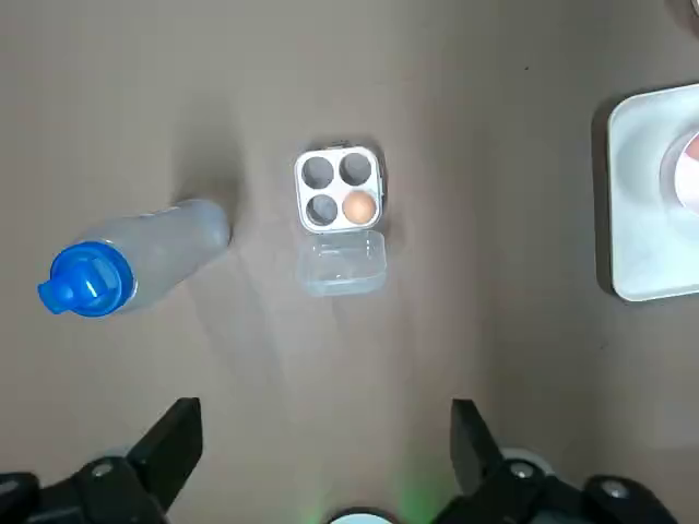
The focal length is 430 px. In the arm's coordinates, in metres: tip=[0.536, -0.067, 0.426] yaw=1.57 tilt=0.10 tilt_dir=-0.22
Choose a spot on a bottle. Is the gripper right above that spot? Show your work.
Bottle: pixel (127, 261)
Spot straight below the gripper: (357, 237)
Error right in the picture: about -0.191 m
Error up in the picture: about 0.011 m (measured parallel to the ground, though from here the point appears below the landing spot)
Picture right, in the arm's axes = (cos(yaw), sin(yaw)) = (cos(1.57), sin(1.57)) = (0.001, 1.000)
Picture up, in the arm's axes = (-sin(yaw), cos(yaw)) = (-1.000, 0.001)
Move = error right * picture right + error up * picture up = -0.191 * (0.001, 1.000) + 0.011 * (-1.000, 0.001) = (-0.011, -0.191) m
Target = tip + move = (0.536, -0.067) + (-0.011, -0.191) = (0.525, -0.258) m
Distance to move = sqrt((-0.011)^2 + (-0.191)^2) = 0.191 m
Lined up (within 0.02 m)? 0.191 >= 0.02, so no
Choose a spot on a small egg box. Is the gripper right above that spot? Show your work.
Small egg box: pixel (331, 174)
Spot straight below the gripper: (357, 237)
Error right in the picture: about -0.032 m
Error up in the picture: about 0.079 m
Picture right, in the arm's axes = (cos(yaw), sin(yaw)) = (cos(1.57), sin(1.57)) = (0.001, 1.000)
Picture up, in the arm's axes = (-sin(yaw), cos(yaw)) = (-1.000, 0.001)
Move = error right * picture right + error up * picture up = -0.032 * (0.001, 1.000) + 0.079 * (-1.000, 0.001) = (-0.079, -0.032) m
Target = tip + move = (0.536, -0.067) + (-0.079, -0.032) = (0.457, -0.099) m
Distance to move = sqrt((-0.079)^2 + (-0.032)^2) = 0.085 m
Lined up (within 0.02 m)? 0.085 >= 0.02, so no
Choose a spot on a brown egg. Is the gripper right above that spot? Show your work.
Brown egg: pixel (360, 204)
Spot straight below the gripper: (357, 237)
Error right in the picture: about 0.005 m
Error up in the picture: about 0.043 m
Picture right, in the arm's axes = (cos(yaw), sin(yaw)) = (cos(1.57), sin(1.57)) = (0.001, 1.000)
Picture up, in the arm's axes = (-sin(yaw), cos(yaw)) = (-1.000, 0.001)
Move = error right * picture right + error up * picture up = 0.005 * (0.001, 1.000) + 0.043 * (-1.000, 0.001) = (-0.043, 0.005) m
Target = tip + move = (0.536, -0.067) + (-0.043, 0.005) = (0.493, -0.062) m
Distance to move = sqrt((-0.043)^2 + 0.005^2) = 0.043 m
Lined up (within 0.02 m)? 0.043 >= 0.02, so no
